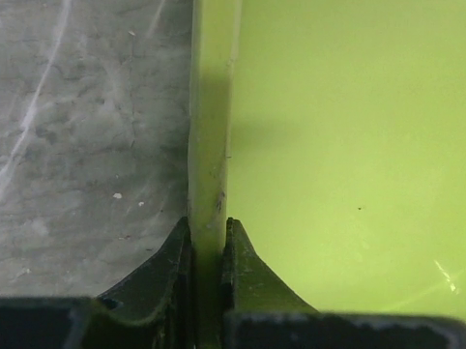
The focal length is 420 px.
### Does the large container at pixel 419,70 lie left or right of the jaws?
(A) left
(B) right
B

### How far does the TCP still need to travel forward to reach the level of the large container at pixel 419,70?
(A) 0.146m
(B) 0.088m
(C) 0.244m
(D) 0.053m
B

